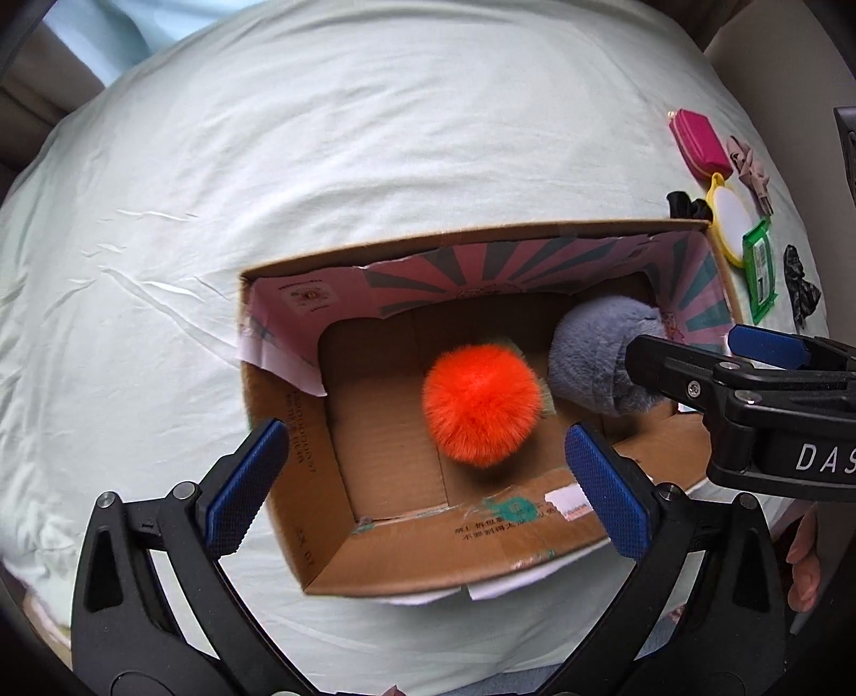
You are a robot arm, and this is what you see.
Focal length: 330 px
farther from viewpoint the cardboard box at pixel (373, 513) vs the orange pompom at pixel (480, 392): the cardboard box
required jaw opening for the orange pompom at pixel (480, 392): 2.6 in
